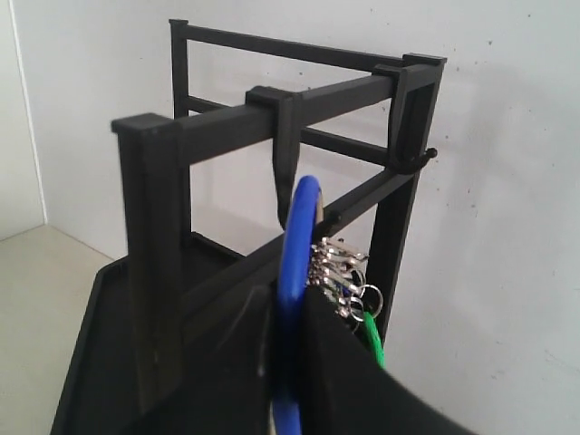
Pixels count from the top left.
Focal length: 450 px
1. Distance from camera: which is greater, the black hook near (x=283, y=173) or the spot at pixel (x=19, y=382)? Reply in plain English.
I'd go with the spot at pixel (x=19, y=382).
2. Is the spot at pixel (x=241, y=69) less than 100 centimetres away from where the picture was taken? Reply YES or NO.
YES
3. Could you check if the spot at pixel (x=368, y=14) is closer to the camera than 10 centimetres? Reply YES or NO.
NO
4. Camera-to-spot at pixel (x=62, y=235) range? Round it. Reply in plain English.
Roughly 79 centimetres from the viewpoint.
